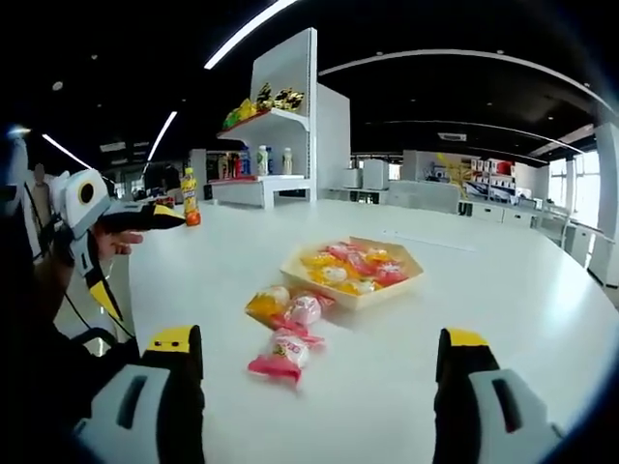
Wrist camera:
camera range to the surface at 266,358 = 136 mm
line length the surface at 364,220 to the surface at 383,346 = 590 mm
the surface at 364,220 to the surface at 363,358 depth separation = 573 mm
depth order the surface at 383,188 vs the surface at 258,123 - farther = the surface at 383,188
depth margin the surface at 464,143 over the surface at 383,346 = 4726 mm
